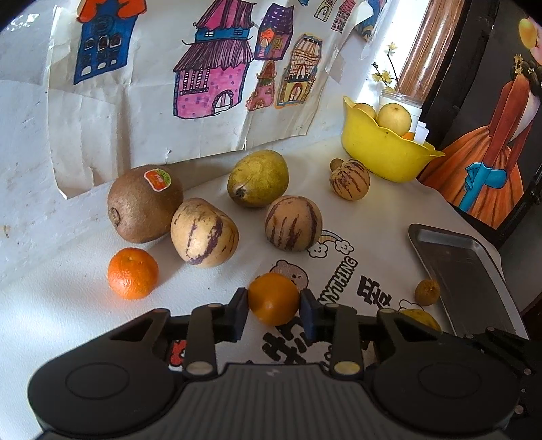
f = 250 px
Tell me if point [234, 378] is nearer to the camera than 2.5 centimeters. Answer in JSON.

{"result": false}

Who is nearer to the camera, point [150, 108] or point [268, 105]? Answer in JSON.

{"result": "point [150, 108]"}

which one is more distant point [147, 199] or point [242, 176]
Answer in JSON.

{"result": "point [242, 176]"}

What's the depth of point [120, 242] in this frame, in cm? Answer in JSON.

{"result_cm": 16.6}

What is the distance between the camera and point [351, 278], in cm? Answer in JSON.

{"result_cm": 22.1}

